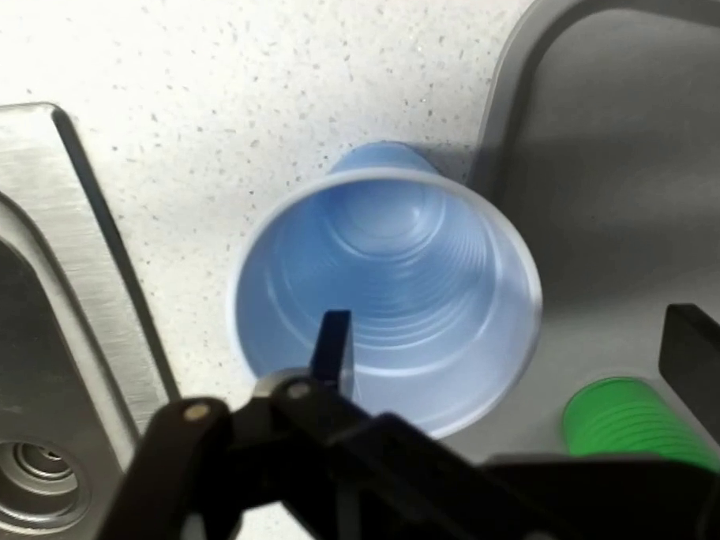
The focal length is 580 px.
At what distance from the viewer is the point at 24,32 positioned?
0.810ft

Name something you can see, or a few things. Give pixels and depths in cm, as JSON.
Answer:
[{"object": "blue cup", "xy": [395, 287], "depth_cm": 25.9}]

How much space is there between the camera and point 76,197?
0.275m

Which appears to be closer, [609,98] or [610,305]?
[609,98]

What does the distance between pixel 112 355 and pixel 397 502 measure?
0.265m

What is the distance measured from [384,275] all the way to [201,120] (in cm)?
10.7

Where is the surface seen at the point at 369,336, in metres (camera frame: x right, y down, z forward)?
(0.004, 0.027, 0.231)

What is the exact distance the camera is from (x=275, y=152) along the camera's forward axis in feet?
0.872

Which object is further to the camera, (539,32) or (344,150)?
(344,150)

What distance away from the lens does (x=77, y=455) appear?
1.443 ft

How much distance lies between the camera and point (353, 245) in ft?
0.921

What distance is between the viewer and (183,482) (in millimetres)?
90

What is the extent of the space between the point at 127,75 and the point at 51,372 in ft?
0.619

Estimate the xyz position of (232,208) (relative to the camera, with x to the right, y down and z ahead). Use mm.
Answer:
(-60, -29, 278)

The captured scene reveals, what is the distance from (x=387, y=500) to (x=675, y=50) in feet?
0.796

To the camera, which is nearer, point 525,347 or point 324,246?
point 525,347

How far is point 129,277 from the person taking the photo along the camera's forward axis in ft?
0.963

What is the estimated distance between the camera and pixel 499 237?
166mm
